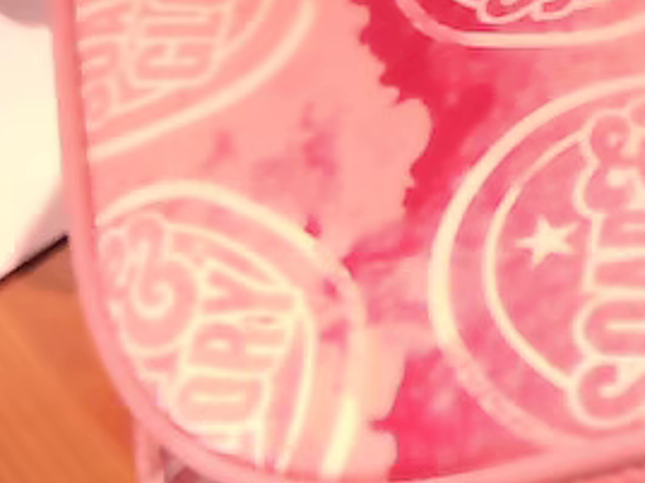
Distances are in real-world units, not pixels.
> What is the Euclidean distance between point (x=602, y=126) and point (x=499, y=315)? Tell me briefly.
Roughly 2.7 cm in a straight line.
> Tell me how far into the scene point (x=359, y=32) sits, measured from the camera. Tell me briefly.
Close to 15.0 cm.
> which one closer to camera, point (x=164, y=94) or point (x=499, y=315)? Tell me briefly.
Point (x=499, y=315) is closer to the camera.
